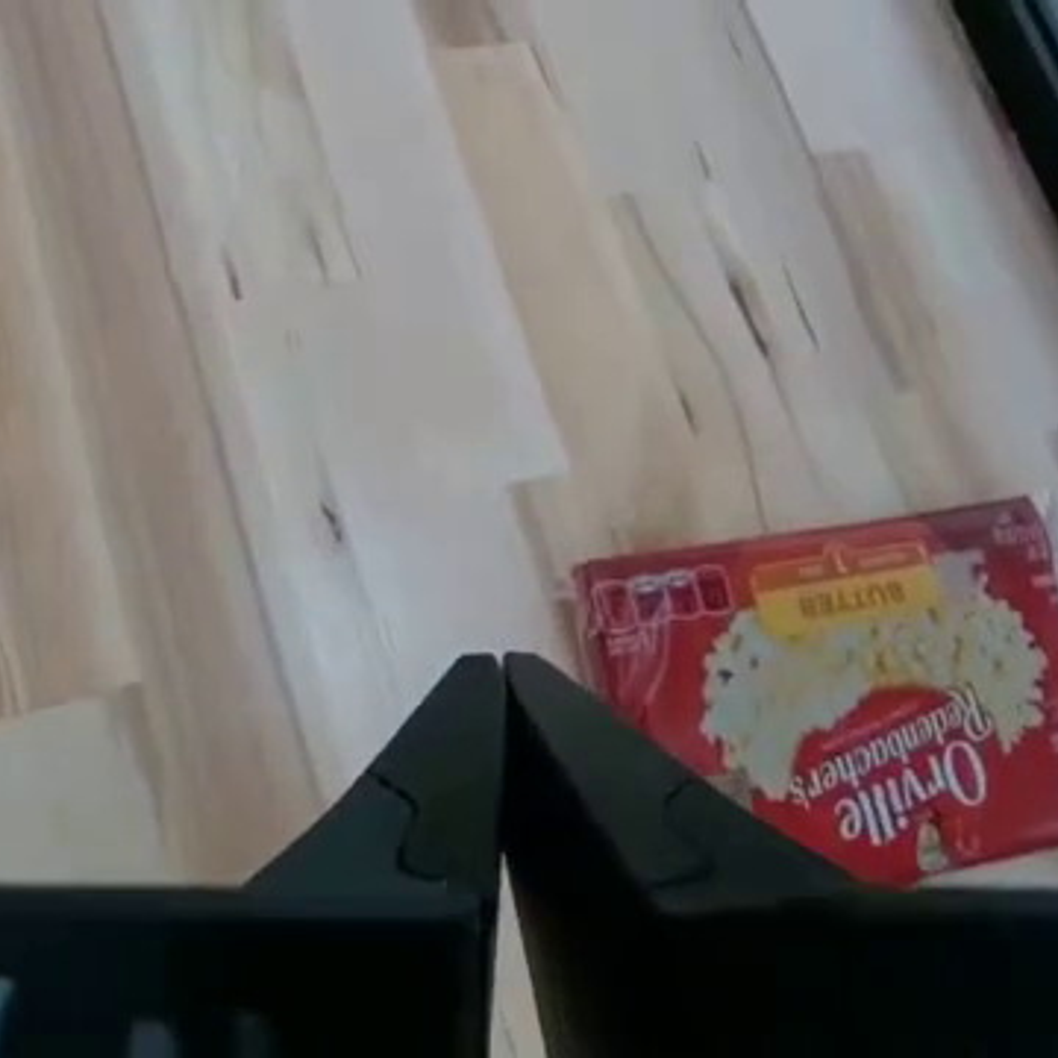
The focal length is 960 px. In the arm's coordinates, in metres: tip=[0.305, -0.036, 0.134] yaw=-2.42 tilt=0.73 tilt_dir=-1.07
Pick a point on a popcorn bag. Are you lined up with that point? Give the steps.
Popcorn bag: at (859, 665)
Going straight down, the gripper lands at: (343, 792)
Offset right in the image ≈ 0.148 m
Offset up in the image ≈ 0.039 m
Image right, in the arm's axes = (cos(yaw), sin(yaw)) = (cos(-2.42), sin(-2.42)) = (-0.751, -0.661)
Image up, in the arm's axes = (-sin(yaw), cos(yaw)) = (0.661, -0.751)
Move = offset right × image right + offset up × image up = 0.148 × (-0.751, -0.661) + 0.039 × (0.661, -0.751) = (-0.085, -0.127) m
Goal = tip + move = (0.305, -0.036) + (-0.085, -0.127) = (0.220, -0.163) m
Distance to move = √((-0.085)² + (-0.127)²) = 0.153 m
Lined up (within 0.02 m)? 0.153 ≥ 0.02, so no
